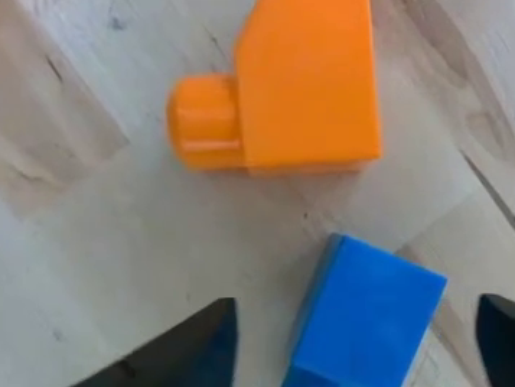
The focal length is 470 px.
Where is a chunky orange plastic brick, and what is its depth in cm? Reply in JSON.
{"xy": [279, 117], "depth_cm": 12.5}
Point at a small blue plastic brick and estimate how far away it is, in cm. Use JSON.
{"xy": [375, 293], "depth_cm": 12.7}
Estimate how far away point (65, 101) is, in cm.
15.0
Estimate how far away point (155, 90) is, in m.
0.152
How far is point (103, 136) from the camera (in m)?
0.151
